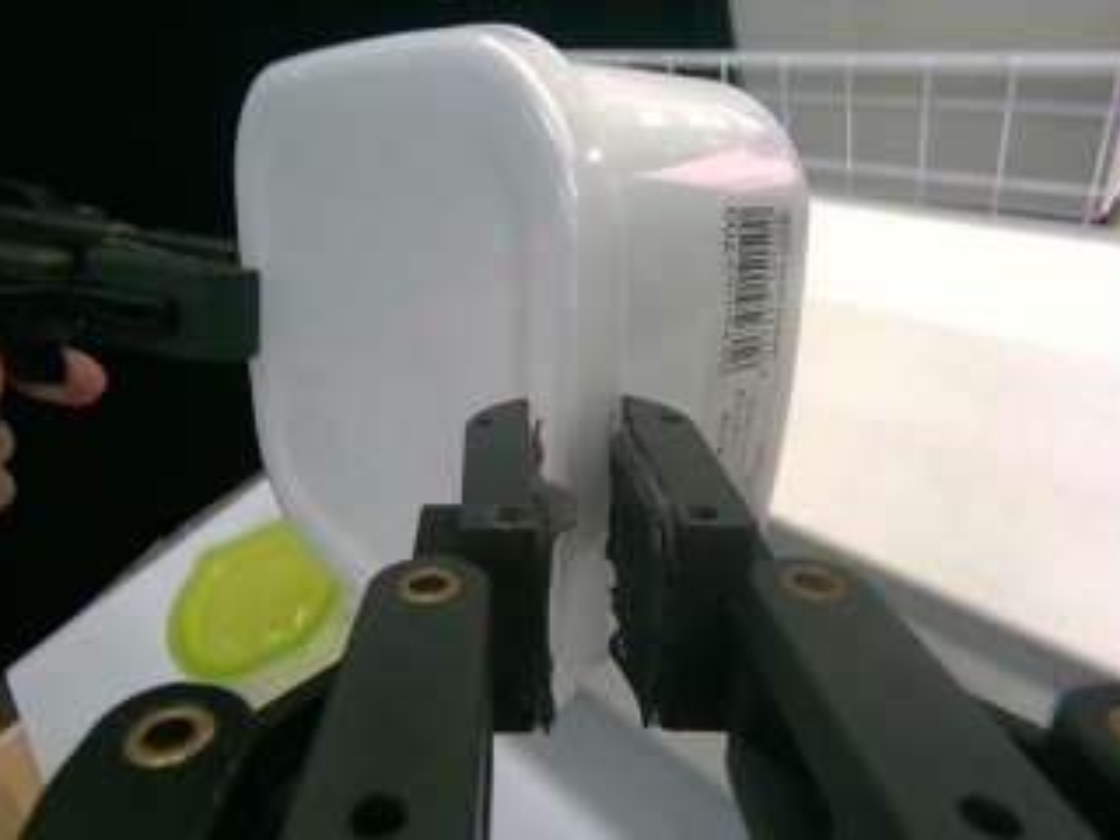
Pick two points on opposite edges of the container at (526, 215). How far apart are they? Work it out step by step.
Real size ≈ 13.1 cm
Edges: (265, 331), (790, 393)
Size in the image = √((790 - 265)² + (393 - 331)²) = 529 px
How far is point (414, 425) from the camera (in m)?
0.17
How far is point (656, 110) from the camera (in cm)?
12.3
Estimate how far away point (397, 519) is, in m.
0.18
